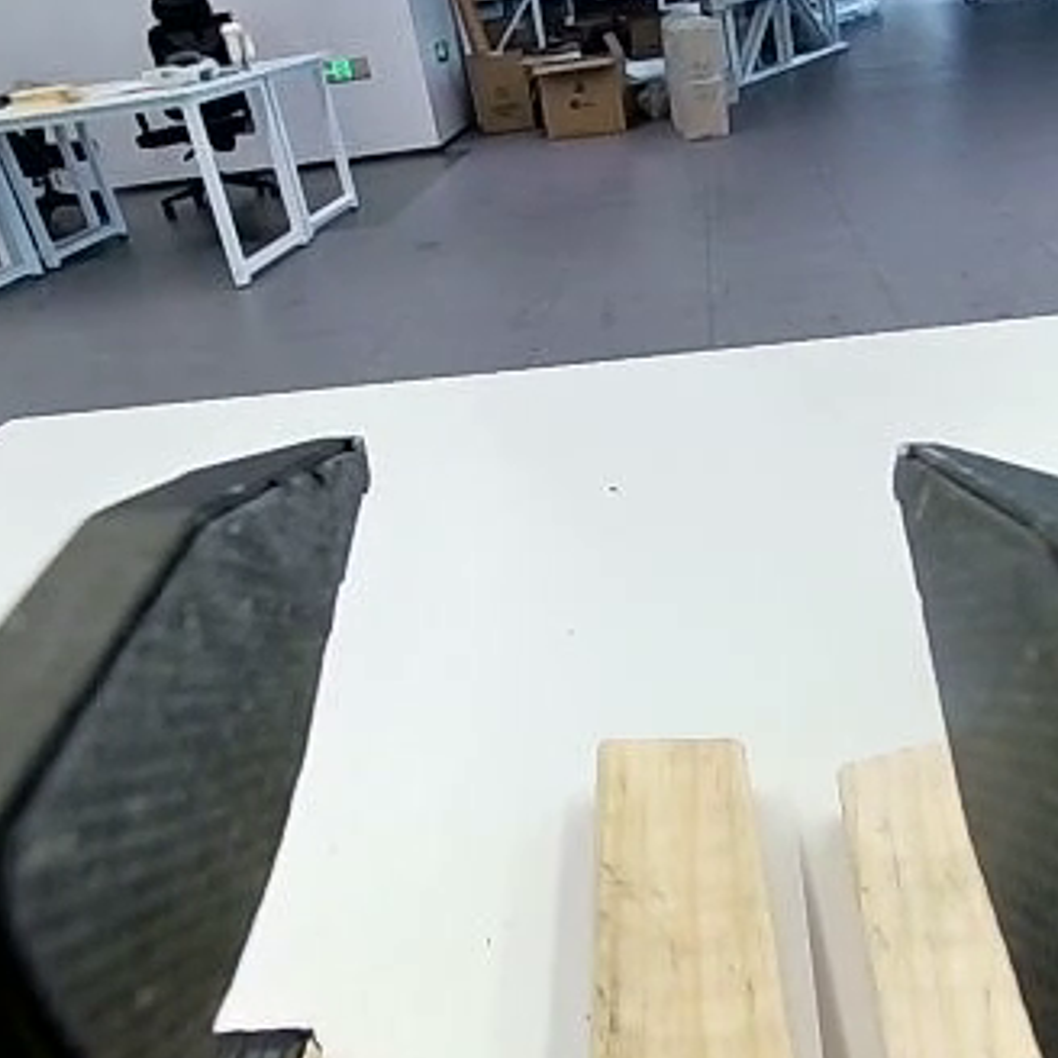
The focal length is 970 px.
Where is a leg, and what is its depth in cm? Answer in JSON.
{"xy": [701, 956], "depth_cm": 17.9}
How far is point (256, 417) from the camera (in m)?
0.50
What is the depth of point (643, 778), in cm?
21.9
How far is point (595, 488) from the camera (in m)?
0.39
